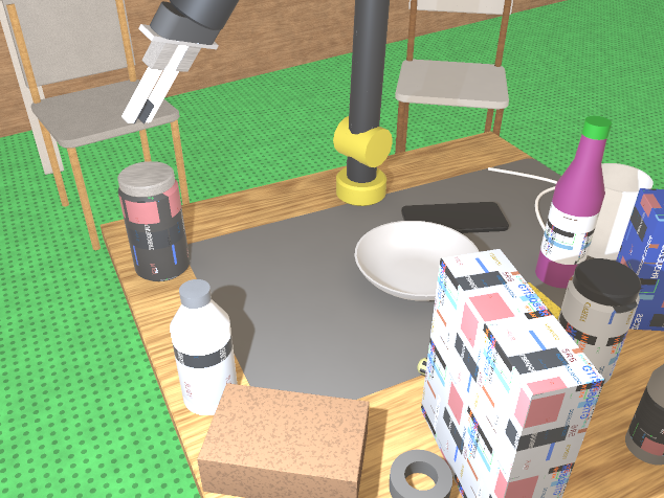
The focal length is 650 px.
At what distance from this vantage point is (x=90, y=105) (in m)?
2.443

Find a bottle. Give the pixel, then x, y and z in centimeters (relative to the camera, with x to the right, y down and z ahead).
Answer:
(202, 347), at (-12.8, 9.8, 64.3)

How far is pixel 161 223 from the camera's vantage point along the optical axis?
0.829 meters

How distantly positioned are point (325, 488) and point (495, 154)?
2.561 ft

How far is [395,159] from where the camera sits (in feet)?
3.851

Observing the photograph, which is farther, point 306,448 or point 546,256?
point 546,256

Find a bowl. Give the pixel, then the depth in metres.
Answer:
(408, 256), 0.928 metres

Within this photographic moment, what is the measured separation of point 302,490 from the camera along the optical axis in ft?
1.964

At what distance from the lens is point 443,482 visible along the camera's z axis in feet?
2.016

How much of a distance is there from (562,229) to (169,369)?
51.8cm

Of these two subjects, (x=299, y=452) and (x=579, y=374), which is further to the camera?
(x=299, y=452)

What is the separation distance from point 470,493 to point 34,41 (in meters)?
2.344

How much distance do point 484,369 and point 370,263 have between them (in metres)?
0.385

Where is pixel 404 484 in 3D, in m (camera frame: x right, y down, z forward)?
(0.069, 0.222, 0.612)

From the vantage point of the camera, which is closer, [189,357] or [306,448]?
[306,448]

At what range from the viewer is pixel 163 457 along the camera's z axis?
172.4cm

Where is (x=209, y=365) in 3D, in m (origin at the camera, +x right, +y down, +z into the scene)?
(-0.124, 0.118, 0.659)

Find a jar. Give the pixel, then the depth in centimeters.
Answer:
(600, 310), 66.7 centimeters

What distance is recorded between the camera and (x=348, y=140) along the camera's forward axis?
3.274 feet

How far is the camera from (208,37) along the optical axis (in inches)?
26.82
